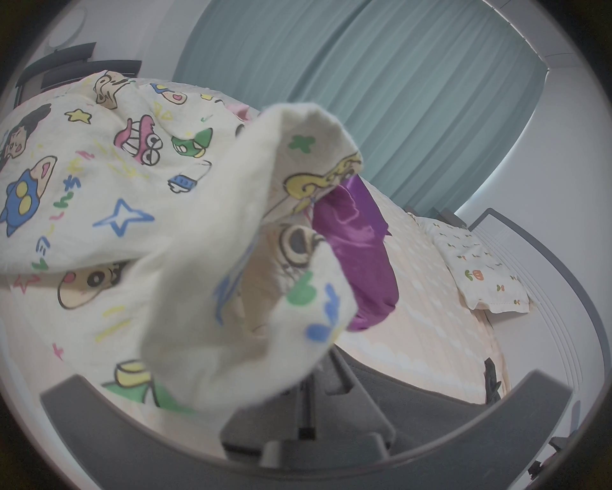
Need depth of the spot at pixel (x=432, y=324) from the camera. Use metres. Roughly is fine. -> 0.19 metres
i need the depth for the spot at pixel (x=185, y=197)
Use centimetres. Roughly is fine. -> 8 centimetres
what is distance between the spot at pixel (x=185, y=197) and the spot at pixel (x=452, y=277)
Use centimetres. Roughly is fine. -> 70 centimetres
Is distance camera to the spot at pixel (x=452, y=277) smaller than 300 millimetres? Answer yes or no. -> No
